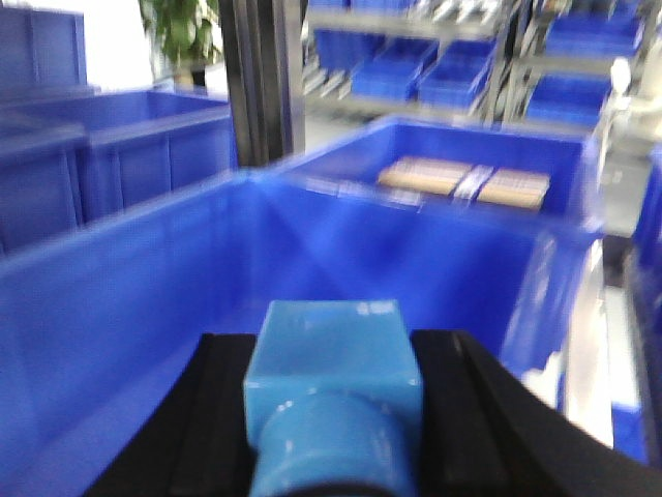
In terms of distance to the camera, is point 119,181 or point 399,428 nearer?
point 399,428

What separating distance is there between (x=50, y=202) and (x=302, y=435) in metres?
0.643

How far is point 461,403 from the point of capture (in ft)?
0.288

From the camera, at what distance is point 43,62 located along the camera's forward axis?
3.460ft

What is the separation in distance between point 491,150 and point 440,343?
839 mm

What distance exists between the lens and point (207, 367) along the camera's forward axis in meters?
0.096

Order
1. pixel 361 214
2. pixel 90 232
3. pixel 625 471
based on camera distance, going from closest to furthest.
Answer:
pixel 625 471, pixel 90 232, pixel 361 214

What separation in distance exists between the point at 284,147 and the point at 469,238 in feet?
1.365

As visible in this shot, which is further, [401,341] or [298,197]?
[298,197]

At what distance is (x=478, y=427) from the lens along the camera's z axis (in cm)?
8.3

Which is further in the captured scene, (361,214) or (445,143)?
(445,143)

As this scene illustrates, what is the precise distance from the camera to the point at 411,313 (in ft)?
1.711

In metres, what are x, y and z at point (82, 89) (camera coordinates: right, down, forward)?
(-0.503, -0.291, 1.036)

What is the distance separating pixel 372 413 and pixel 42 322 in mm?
351

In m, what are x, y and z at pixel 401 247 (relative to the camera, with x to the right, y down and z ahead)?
(0.070, 0.015, 0.503)

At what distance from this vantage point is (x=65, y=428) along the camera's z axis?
1.299ft

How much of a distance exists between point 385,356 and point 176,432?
1.50 inches

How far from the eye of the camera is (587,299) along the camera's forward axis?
633 millimetres

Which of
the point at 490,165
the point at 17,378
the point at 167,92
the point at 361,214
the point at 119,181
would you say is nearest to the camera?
the point at 17,378

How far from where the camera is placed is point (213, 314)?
54.1cm

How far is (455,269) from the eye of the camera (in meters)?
0.485

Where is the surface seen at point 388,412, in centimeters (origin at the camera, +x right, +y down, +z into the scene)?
(1.0, 3.1, 8.8)

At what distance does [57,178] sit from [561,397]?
0.609 metres
